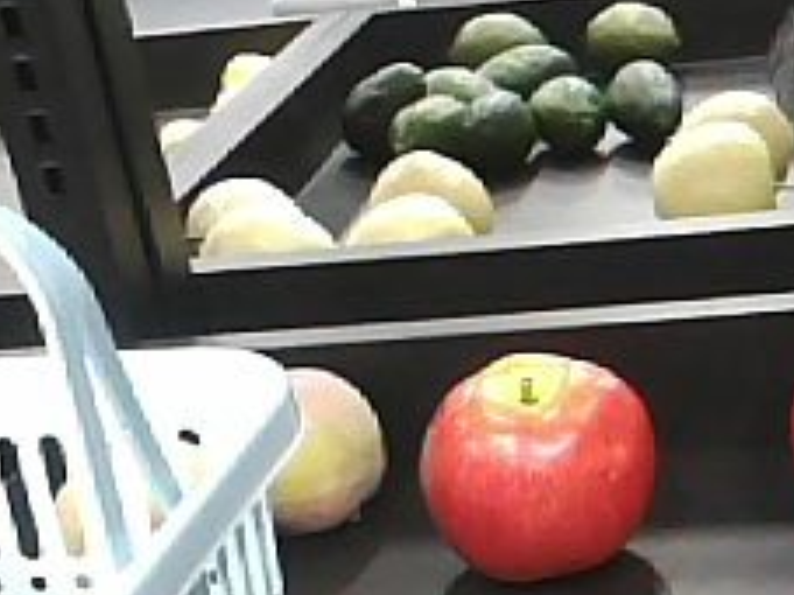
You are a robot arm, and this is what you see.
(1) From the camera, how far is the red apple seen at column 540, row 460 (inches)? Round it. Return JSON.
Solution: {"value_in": 27}
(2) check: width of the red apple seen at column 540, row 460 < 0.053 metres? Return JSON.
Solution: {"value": false}
